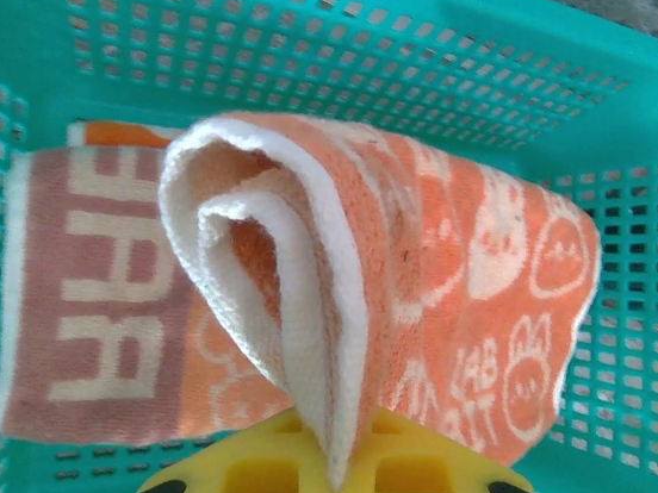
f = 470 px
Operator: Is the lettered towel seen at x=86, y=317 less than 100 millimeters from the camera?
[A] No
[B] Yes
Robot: [A] No
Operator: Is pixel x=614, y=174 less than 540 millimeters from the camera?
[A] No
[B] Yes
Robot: [B] Yes
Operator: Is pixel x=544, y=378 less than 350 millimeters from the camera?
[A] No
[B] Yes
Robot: [B] Yes
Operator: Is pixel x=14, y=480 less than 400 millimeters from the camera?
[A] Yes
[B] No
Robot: [A] Yes
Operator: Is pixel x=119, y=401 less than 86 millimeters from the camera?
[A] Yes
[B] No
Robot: [B] No
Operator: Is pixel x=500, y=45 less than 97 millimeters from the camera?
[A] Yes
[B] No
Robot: [B] No
